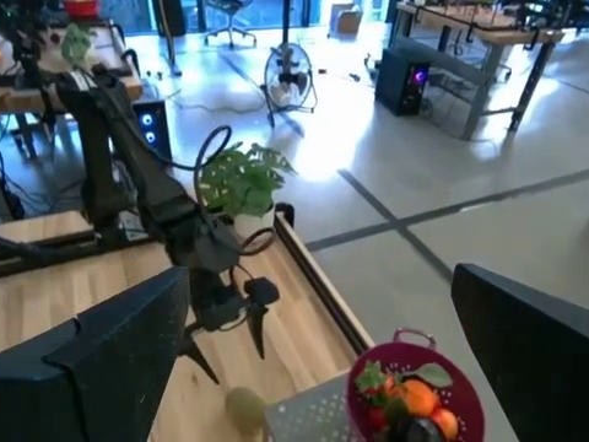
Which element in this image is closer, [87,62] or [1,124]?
[87,62]

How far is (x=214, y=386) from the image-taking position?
65.4 centimetres

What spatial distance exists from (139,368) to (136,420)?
10mm

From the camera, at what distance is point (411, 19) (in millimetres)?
3734

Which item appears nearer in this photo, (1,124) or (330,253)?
(330,253)

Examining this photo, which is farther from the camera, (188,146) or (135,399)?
(188,146)

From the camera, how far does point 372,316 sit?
1861 mm

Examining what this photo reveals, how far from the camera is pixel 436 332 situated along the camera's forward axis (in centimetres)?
181.7

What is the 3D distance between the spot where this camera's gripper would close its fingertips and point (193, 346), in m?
0.493

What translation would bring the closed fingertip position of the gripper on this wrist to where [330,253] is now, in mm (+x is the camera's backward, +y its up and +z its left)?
(-2079, -158, -186)

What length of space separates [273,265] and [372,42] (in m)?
4.843

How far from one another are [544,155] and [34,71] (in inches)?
137.75

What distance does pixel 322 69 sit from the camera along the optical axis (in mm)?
4571

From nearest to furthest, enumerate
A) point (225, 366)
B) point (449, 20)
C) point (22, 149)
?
point (225, 366) → point (22, 149) → point (449, 20)

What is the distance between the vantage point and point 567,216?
260.6cm

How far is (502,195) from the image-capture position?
2749mm

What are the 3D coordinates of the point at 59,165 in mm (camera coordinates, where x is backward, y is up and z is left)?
(-2631, 369, 1554)

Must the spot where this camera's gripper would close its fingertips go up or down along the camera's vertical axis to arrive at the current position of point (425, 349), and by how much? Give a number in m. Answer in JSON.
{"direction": "down", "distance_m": 0.139}

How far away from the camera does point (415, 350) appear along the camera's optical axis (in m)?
0.495

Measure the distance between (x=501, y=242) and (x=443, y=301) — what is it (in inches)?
27.12

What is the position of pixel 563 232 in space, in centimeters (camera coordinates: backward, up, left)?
(-246.3, -7.2, -166.4)

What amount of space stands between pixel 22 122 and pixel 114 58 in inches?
52.14

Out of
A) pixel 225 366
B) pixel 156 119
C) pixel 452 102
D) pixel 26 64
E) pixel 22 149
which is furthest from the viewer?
pixel 452 102

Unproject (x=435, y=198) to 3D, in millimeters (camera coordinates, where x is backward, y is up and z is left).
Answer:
(-2686, 153, -940)

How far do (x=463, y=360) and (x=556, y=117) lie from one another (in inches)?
128.55

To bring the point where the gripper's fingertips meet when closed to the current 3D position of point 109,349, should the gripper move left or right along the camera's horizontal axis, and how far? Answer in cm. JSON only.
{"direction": "left", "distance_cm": 4.2}

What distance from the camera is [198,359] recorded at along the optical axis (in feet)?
1.846
